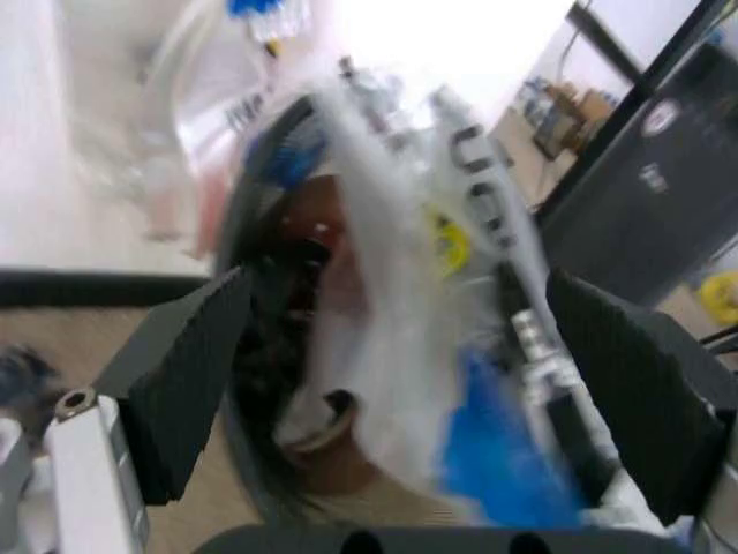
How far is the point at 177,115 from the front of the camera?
0.318 meters

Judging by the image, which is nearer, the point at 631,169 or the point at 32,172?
the point at 32,172

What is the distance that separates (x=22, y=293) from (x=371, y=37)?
1.601 ft

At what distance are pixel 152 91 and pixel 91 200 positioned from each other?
196 mm

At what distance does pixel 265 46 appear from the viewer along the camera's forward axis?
37.3cm

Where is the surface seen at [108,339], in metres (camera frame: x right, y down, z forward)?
(-0.344, 0.056, 0.494)

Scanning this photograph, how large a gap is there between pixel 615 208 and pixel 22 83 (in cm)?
78.5

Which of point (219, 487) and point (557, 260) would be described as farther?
point (557, 260)

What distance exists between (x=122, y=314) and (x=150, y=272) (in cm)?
5.7

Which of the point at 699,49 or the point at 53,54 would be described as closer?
the point at 53,54

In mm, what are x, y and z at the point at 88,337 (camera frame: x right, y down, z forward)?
(-362, 52, 481)

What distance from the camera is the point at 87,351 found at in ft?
1.550

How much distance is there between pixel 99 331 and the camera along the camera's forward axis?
1.615 feet

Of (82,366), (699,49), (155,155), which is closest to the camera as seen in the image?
(155,155)

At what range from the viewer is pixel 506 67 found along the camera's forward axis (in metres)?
0.591

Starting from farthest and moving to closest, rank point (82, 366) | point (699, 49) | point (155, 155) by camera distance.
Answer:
point (699, 49) → point (82, 366) → point (155, 155)

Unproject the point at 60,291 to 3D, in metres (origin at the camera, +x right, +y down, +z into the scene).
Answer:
(-0.392, 0.007, 0.473)

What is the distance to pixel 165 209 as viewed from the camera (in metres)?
0.349

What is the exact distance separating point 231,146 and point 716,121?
2.185 ft

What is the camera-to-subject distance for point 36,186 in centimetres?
39.4

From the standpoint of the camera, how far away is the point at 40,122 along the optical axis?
0.361 m

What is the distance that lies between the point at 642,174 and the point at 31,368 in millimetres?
876

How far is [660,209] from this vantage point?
587 mm
